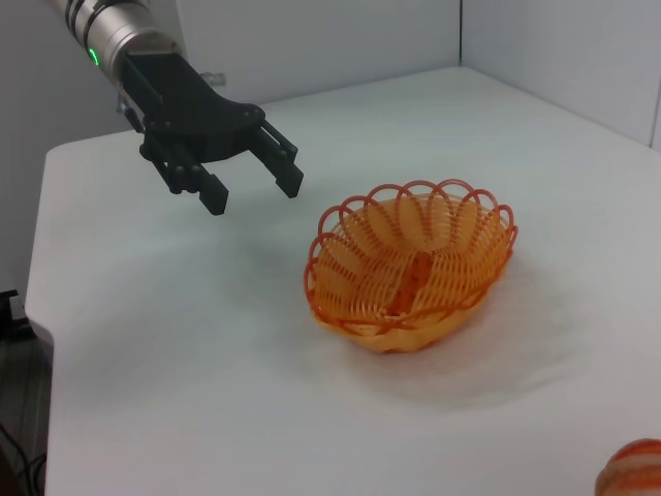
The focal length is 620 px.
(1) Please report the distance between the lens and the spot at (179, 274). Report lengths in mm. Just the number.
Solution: 504
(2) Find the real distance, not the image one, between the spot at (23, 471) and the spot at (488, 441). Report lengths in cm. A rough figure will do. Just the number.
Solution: 106
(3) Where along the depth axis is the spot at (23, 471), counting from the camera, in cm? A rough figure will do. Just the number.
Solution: 112
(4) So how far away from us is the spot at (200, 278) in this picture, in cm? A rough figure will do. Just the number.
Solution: 49
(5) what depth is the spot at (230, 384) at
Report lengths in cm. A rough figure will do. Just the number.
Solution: 38
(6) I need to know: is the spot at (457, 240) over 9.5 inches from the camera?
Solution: Yep.
